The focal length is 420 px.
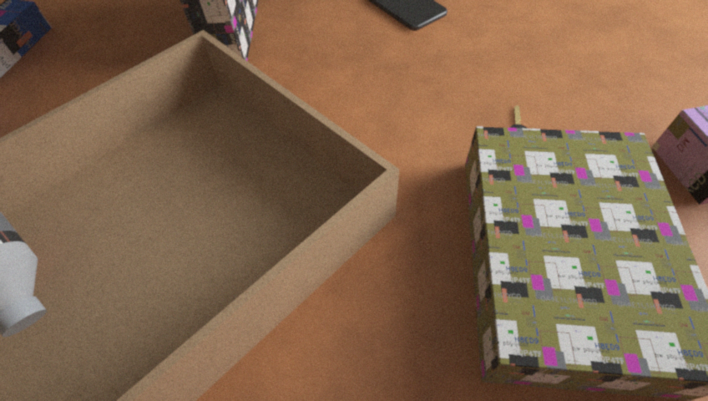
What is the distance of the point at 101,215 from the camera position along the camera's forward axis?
0.43 meters

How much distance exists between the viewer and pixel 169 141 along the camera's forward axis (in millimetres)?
483

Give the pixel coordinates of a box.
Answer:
(582, 266)

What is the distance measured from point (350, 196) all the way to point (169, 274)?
7.38 inches

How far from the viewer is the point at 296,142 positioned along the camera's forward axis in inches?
18.39

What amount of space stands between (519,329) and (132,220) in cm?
37.3

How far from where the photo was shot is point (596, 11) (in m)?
0.60

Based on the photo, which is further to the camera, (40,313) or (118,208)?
(118,208)

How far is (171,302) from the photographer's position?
372mm

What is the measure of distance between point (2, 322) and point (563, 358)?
1.303 ft

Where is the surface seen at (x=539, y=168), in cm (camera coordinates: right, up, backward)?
(16.6, 2.9, -37.2)

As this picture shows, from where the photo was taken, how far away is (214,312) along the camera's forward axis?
0.37 m

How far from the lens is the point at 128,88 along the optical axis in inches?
17.73

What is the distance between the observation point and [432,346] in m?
0.35

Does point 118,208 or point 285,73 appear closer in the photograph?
point 118,208

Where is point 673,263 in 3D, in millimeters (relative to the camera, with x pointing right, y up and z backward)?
(243, -48, -317)

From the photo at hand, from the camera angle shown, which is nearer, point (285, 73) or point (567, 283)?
point (567, 283)

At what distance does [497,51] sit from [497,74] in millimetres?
48
